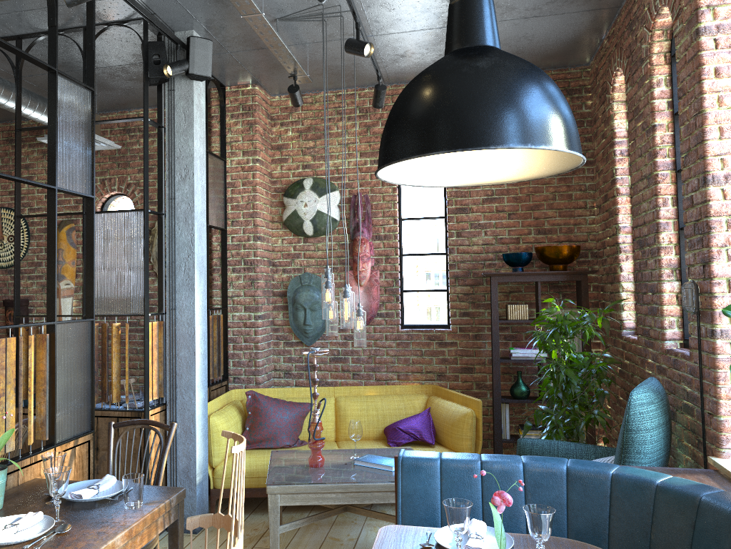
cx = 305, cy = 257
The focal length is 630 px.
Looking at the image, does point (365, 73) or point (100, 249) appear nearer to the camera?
point (100, 249)

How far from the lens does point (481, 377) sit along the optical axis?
5126mm

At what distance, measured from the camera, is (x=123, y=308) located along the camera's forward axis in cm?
400

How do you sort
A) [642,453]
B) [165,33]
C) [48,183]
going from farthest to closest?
[165,33] > [48,183] > [642,453]

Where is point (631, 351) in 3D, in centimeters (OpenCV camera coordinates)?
(208, 59, 401)

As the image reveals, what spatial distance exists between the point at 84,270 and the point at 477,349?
10.2ft

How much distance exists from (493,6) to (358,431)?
9.39 feet

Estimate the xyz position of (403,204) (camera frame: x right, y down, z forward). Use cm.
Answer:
(85, -46, 547)

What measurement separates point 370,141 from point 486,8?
12.6ft

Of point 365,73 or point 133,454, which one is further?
point 365,73

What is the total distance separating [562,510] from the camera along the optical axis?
2.54 m

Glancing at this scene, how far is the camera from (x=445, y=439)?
15.2 feet

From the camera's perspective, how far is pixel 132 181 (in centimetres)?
599

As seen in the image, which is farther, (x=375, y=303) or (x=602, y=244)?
(x=375, y=303)

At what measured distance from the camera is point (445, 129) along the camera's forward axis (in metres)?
1.43

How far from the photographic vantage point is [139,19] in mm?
4042

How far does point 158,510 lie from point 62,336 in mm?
1119

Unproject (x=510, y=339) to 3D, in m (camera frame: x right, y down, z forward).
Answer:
(1.65, 0.65, 5.09)

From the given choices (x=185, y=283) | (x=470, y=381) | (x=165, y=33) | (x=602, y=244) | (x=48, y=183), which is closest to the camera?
(x=48, y=183)

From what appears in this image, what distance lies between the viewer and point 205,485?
4.22 meters

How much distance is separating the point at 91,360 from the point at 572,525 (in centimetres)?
244

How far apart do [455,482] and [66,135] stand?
2510mm

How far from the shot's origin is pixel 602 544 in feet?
8.00
